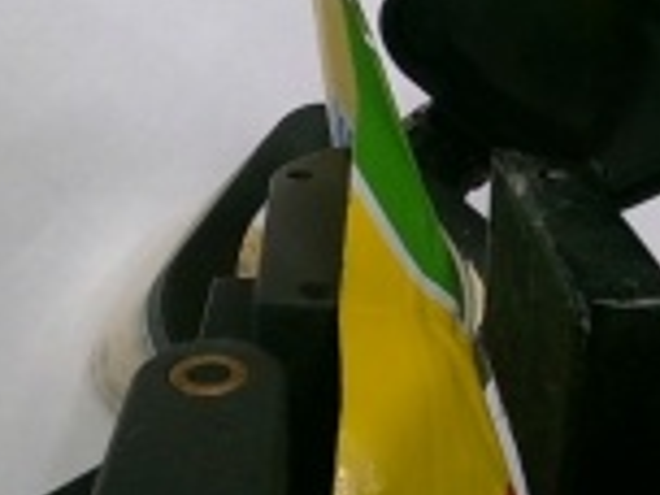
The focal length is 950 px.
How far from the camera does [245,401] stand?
0.073 metres

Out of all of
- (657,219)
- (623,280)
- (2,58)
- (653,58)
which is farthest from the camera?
(657,219)

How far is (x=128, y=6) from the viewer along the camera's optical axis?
0.963ft

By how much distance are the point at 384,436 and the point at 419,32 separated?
138mm

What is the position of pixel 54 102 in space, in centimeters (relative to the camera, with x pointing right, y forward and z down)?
(-8.1, 27.6, -4.3)

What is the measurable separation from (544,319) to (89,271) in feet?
0.656

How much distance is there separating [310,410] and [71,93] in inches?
8.49

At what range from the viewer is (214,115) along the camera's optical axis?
297 millimetres

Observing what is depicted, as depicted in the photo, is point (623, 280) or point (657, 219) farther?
point (657, 219)

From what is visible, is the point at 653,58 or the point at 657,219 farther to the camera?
the point at 657,219

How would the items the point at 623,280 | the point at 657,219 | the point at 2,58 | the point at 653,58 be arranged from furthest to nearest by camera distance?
1. the point at 657,219
2. the point at 2,58
3. the point at 653,58
4. the point at 623,280

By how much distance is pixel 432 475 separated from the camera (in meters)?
0.082

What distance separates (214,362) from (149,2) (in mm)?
241

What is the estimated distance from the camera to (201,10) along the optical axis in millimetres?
304

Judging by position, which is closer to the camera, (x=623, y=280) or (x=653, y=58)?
(x=623, y=280)

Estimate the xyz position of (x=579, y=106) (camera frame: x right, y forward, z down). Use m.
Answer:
(0.053, 0.198, -0.030)

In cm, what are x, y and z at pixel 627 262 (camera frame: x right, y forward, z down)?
(2.7, 8.5, 0.1)

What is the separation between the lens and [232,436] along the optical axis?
0.069 m

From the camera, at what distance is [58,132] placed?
27.4cm

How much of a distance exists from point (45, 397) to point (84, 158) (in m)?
0.070

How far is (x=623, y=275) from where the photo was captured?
0.083 meters

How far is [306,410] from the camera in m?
0.086

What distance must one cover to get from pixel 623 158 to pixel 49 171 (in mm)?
159
